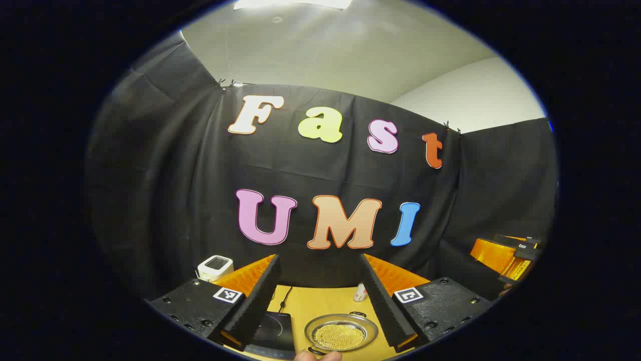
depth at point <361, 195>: 74.5 cm
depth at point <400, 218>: 75.1 cm
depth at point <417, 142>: 78.2 cm
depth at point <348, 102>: 76.9 cm
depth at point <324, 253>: 71.5 cm
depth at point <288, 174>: 72.2 cm
